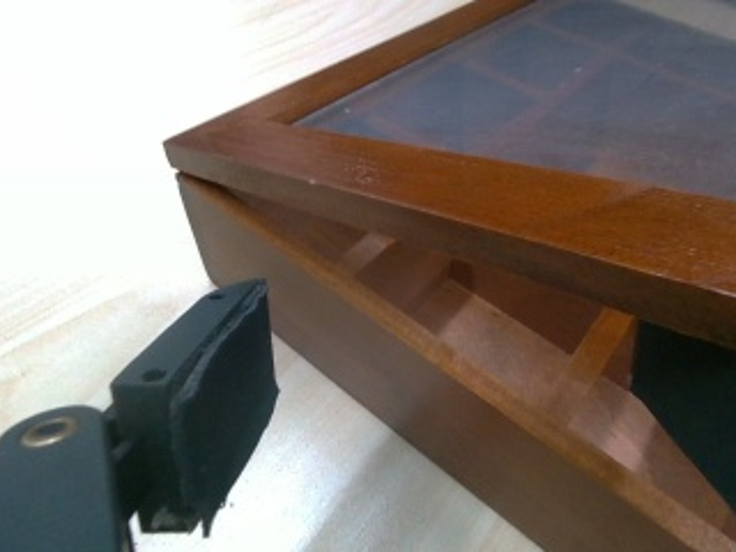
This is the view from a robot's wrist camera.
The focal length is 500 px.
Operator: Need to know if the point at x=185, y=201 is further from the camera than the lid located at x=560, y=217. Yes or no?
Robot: Yes
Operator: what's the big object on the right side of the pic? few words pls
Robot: wooden box with a clear-panelled lid
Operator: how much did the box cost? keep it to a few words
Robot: can't tell from the photo
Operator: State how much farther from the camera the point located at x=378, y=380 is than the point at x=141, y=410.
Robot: 2.6 inches
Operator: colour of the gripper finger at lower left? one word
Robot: black
